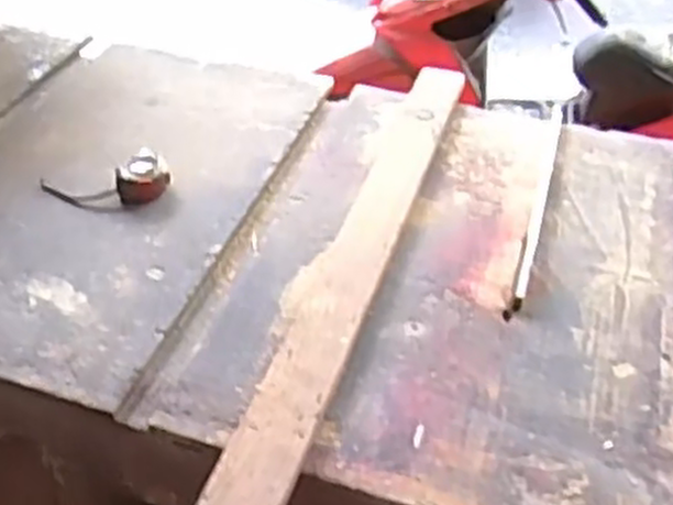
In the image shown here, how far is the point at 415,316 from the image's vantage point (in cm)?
107.8

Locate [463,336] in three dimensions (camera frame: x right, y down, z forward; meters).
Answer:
(0.150, 0.100, 1.054)

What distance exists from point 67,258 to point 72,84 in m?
0.498

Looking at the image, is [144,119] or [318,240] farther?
[144,119]

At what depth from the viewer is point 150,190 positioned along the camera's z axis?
122.6 cm

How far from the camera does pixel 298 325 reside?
3.364ft

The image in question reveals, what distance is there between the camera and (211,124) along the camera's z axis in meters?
1.423

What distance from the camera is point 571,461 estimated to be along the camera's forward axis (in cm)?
91.8

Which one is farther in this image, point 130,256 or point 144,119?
point 144,119

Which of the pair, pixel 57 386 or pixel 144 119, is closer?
pixel 57 386

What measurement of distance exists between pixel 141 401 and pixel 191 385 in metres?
0.058

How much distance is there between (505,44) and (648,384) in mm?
1829

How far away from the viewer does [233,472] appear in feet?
2.771

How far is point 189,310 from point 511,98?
6.478 ft

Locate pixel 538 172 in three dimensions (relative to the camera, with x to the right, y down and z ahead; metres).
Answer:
(0.305, -0.122, 1.355)

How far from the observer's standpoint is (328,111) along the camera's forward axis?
4.895 ft

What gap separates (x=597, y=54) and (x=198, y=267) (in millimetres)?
1808

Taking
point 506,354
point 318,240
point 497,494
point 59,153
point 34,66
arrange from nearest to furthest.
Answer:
point 497,494, point 506,354, point 318,240, point 59,153, point 34,66

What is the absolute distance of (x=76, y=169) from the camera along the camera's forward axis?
128.0cm

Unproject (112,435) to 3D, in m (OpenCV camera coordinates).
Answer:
(-0.248, 0.203, 0.954)

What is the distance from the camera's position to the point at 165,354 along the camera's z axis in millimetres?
1006

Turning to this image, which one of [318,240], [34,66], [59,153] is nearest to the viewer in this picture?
[318,240]

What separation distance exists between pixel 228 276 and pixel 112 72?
2.017 feet
